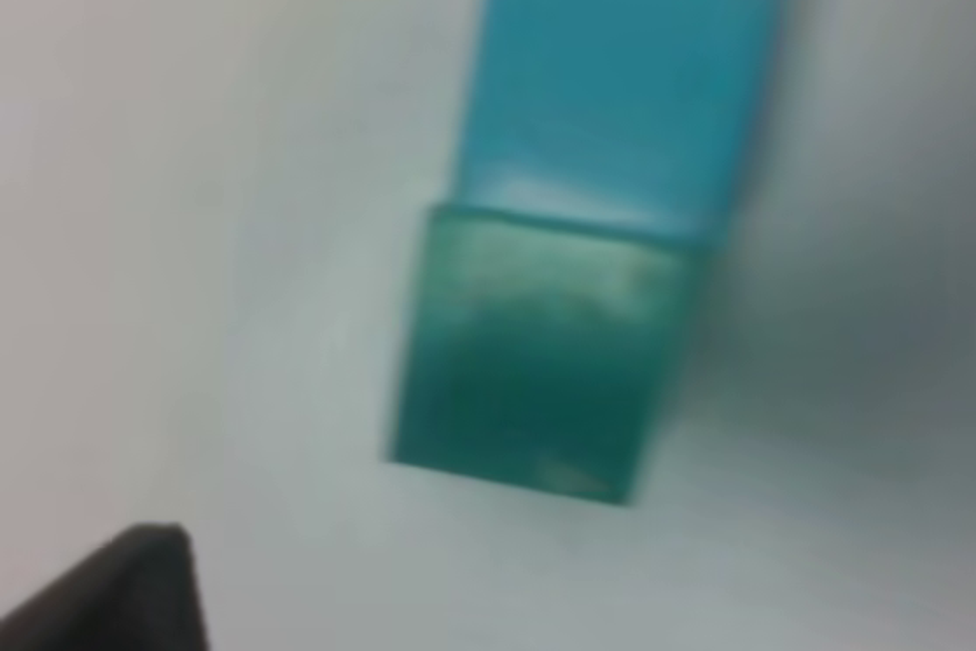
For the TCP to reach the blue cube located at x=623, y=62, what translation is needed in the TCP frame?
Answer: Approximately 0.8 centimeters to the right, 4.7 centimeters up and 5.1 centimeters forward.
How far do the arm's fingertips sit from the teal cube located at x=534, y=357?
Answer: It measures 4.2 centimeters.
